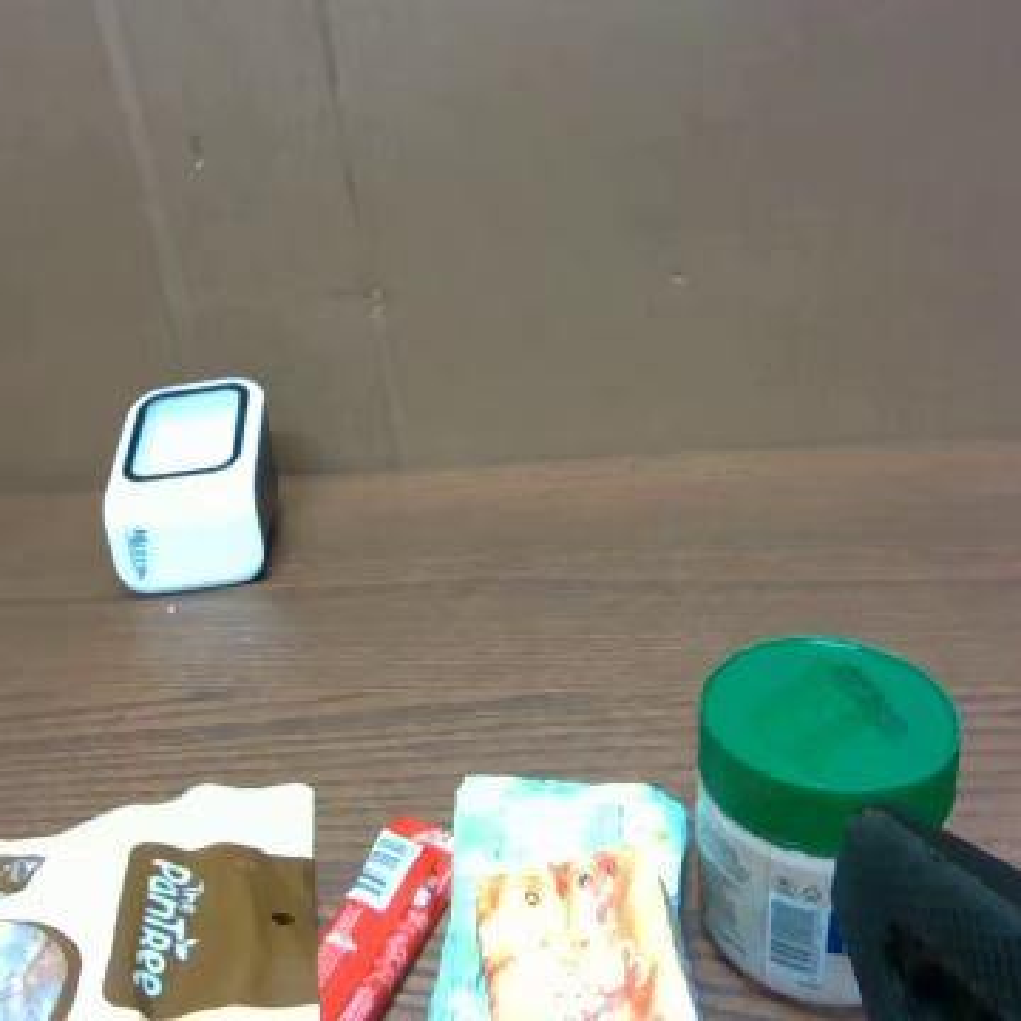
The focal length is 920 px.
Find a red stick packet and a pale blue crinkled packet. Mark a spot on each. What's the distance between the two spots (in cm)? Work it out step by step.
Red stick packet: at (372, 940), depth: about 29.3 cm
Pale blue crinkled packet: at (526, 821), depth: about 30.8 cm
Difference in the image plane: about 6.1 cm
Depth difference = 30.8 - 29.3 = 1.5 cm
Total distance = sqrt(difference in the image plane^2 + depth difference^2) = sqrt(6.1^2 + 1.5^2) = 6.3 cm
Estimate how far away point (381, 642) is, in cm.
46.3
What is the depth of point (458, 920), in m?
0.279
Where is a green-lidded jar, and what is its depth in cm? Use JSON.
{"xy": [826, 718], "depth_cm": 24.8}
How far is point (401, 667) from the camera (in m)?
0.442
